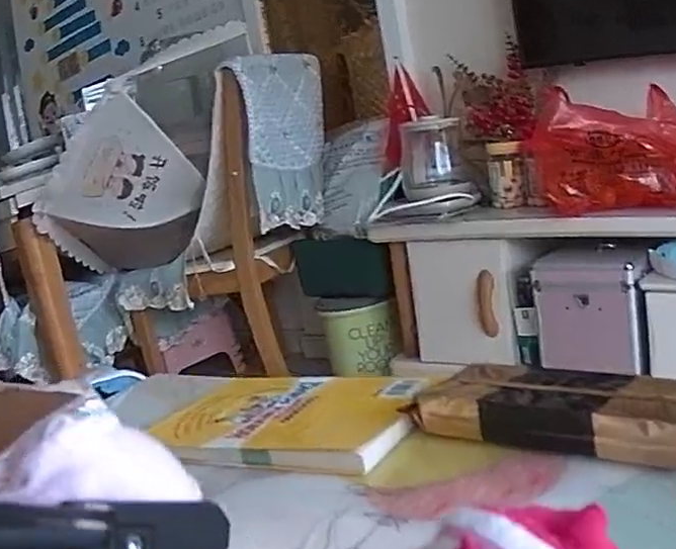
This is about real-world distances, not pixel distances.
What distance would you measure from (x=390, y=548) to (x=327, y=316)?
4.967 feet

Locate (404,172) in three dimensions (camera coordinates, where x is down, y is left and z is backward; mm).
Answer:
(-234, -144, -1718)

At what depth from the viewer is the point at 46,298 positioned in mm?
1839

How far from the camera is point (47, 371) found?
190.0 cm

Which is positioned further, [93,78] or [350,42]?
[93,78]

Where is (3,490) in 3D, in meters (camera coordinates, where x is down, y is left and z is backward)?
(0.053, 0.095, -0.190)

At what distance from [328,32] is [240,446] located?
1.721 meters

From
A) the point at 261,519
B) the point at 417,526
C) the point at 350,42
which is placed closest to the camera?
the point at 417,526

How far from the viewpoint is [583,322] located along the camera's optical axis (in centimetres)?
142.3

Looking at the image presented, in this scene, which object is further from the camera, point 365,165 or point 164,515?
point 365,165

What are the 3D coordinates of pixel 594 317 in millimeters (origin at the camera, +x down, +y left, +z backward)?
(75, -491, -1402)

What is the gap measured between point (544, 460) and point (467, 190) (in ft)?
4.119

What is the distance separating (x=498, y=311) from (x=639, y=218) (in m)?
0.389

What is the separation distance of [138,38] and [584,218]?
1.886m

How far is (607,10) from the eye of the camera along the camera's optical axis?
1510 mm

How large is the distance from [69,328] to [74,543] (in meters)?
1.860

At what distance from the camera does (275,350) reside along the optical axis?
1.877m

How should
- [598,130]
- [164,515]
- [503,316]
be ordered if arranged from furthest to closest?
[503,316] → [598,130] → [164,515]

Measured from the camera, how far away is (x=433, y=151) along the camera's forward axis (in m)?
1.673

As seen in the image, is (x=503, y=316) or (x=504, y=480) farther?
(x=503, y=316)

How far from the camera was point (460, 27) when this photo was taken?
180.9 centimetres

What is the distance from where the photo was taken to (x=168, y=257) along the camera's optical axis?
1.986 metres

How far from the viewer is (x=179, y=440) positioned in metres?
0.615
